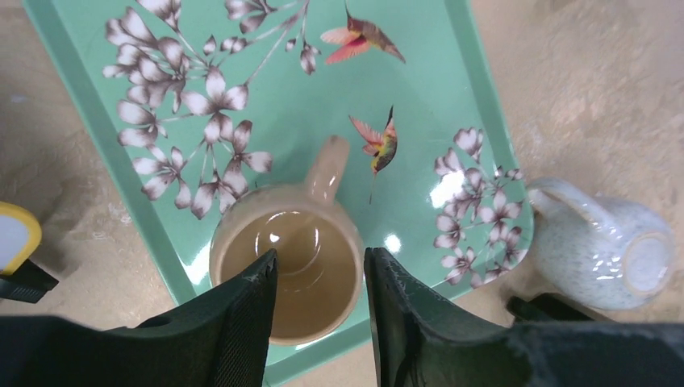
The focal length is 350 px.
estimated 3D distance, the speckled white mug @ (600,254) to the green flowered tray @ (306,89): 26.3cm.
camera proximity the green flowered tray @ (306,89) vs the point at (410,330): The point at (410,330).
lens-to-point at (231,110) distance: 26.8cm.
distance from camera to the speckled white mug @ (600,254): 26.4cm.
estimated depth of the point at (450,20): 29.8cm.
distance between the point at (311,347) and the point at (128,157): 21.3cm.
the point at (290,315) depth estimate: 21.9cm.
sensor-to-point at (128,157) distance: 25.7cm.
